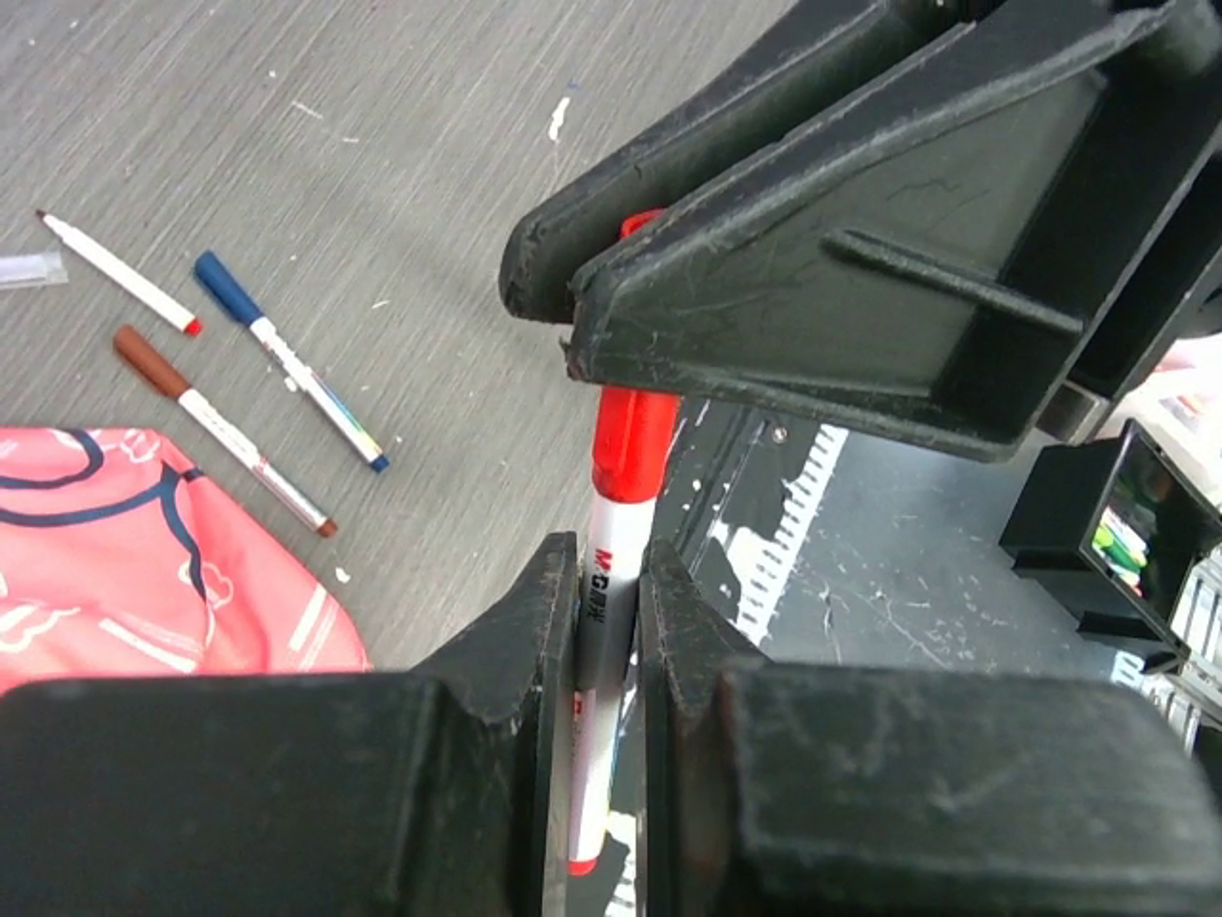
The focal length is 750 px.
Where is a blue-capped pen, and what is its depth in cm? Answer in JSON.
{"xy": [214, 276], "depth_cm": 37.8}
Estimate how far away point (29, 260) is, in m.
0.350
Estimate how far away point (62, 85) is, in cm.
36.7
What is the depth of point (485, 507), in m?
0.434
